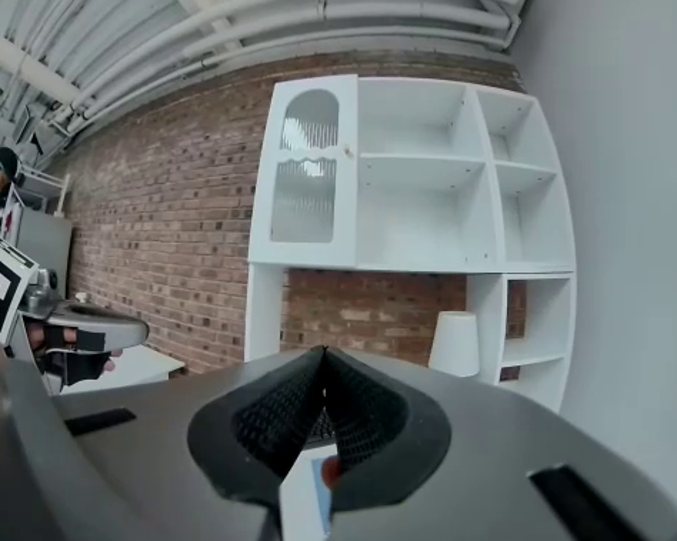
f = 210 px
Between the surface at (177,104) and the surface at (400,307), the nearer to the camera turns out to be the surface at (400,307).
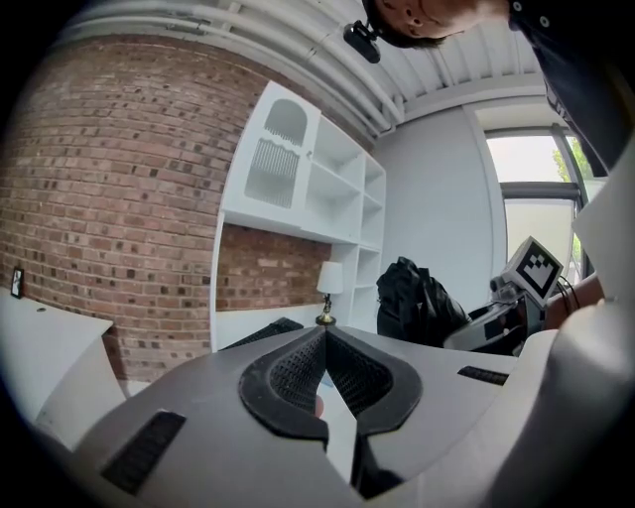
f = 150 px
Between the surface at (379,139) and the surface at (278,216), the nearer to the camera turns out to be the surface at (278,216).
